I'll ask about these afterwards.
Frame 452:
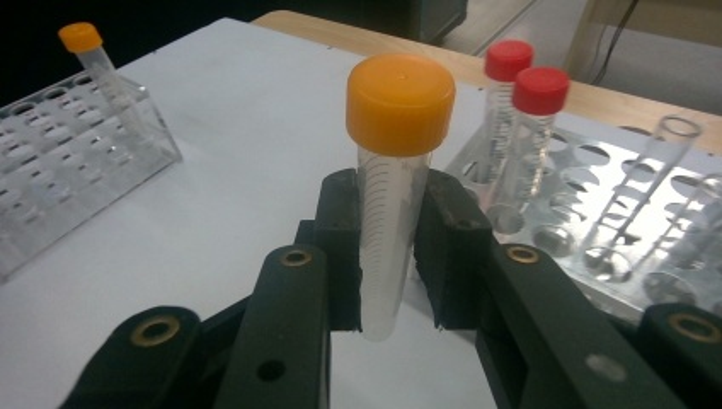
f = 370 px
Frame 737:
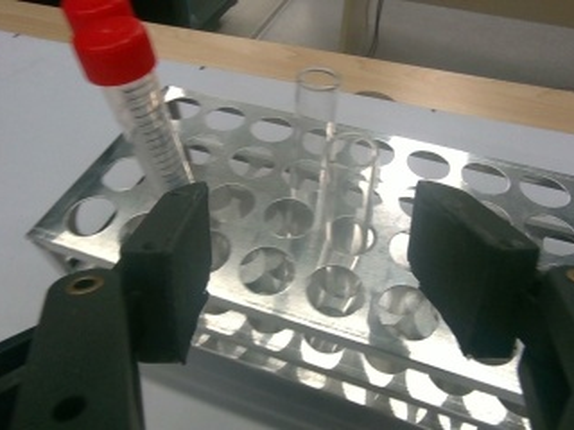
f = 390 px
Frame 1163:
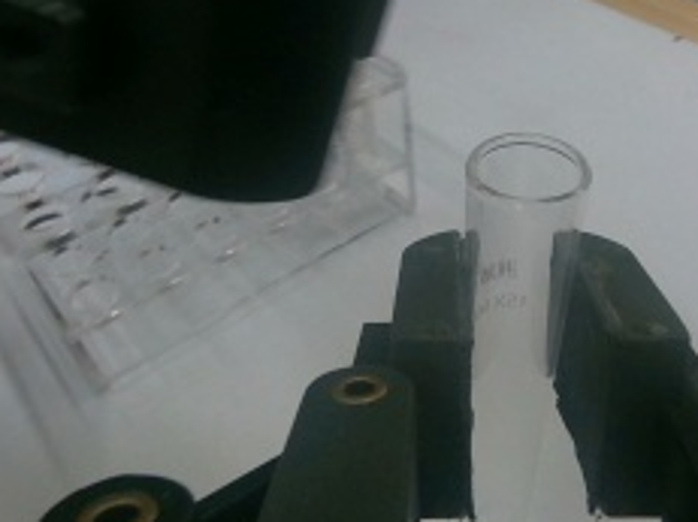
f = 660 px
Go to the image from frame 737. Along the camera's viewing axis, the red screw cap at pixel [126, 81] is 10.8 centimetres out.
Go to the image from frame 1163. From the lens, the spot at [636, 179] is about 31.0 centimetres away.
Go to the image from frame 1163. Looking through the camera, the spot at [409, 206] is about 30.7 centimetres away.
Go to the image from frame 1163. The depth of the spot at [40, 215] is 23.1 centimetres.
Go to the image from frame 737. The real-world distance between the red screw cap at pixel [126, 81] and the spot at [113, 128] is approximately 20.3 centimetres.
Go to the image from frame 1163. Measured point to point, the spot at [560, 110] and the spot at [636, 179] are 7.1 centimetres apart.
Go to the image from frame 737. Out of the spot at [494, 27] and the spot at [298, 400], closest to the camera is the spot at [298, 400].
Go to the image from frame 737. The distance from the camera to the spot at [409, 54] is 171.8 centimetres.
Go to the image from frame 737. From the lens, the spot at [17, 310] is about 19.6 centimetres away.
